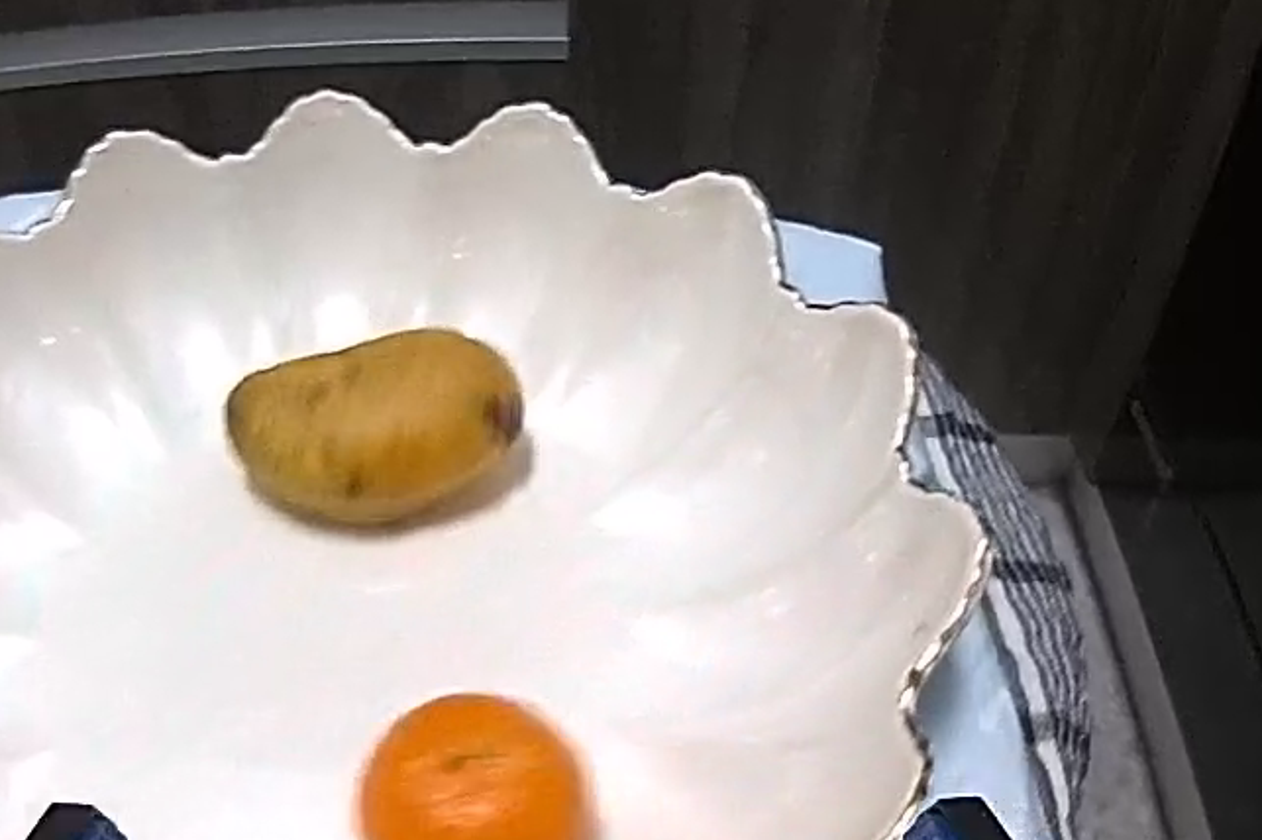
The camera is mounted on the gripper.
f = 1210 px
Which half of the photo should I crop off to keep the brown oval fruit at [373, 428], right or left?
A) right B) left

A) right

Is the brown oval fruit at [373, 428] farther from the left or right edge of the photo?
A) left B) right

B) right

